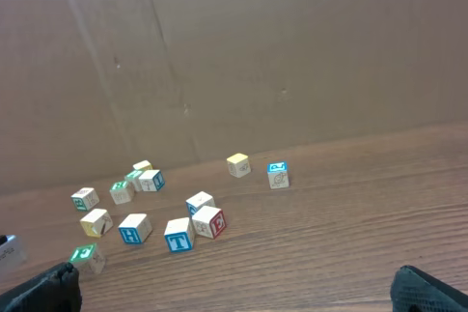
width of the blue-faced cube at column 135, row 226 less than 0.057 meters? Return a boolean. true
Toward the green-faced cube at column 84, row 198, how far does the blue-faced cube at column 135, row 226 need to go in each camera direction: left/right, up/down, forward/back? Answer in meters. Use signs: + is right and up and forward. (-0.135, 0.026, 0.127)
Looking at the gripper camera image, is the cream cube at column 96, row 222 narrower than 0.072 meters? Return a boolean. true
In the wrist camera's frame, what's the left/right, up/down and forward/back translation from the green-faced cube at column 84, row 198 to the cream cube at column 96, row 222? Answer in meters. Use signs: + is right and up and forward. (0.062, -0.028, -0.085)
